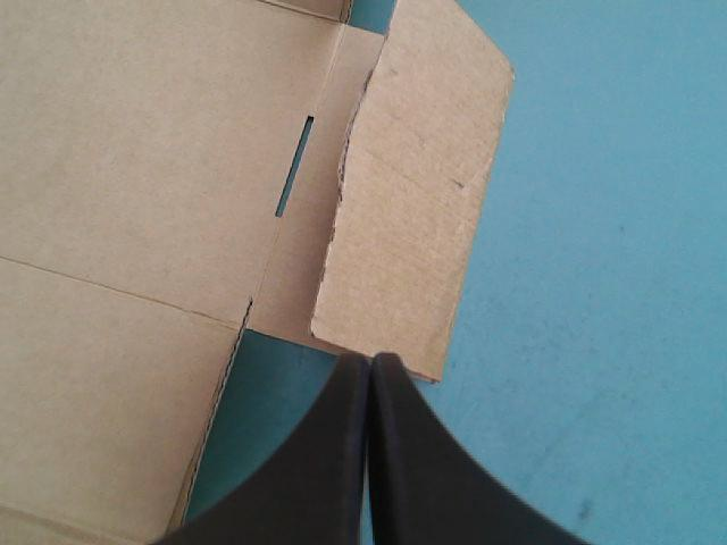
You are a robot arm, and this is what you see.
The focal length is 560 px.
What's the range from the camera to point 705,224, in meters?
0.310 m
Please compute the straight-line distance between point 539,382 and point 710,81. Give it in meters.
0.204 m
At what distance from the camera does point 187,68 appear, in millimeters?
310 mm
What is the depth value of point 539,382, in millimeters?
287 mm
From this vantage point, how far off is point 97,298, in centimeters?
27.9 cm
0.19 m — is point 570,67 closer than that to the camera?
no
